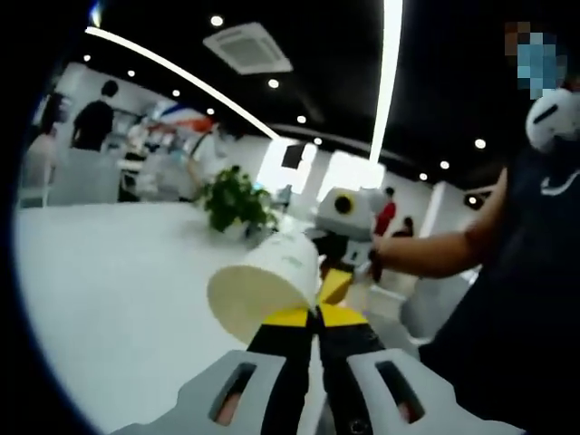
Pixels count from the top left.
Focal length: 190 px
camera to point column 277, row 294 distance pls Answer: approx. 9.6 centimeters
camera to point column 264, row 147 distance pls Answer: approx. 583.7 centimeters
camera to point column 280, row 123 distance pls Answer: approx. 486.2 centimeters
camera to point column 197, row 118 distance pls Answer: approx. 434.7 centimeters
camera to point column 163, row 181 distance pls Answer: approx. 204.6 centimeters
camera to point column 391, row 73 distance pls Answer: approx. 139.9 centimeters
